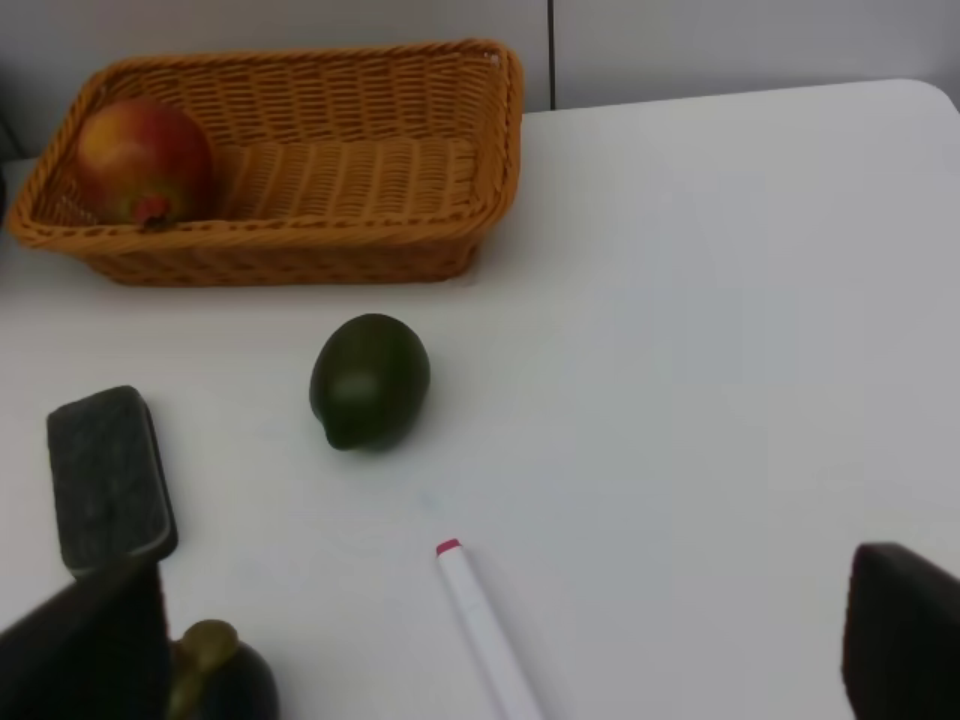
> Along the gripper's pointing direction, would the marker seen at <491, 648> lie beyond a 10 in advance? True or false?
False.
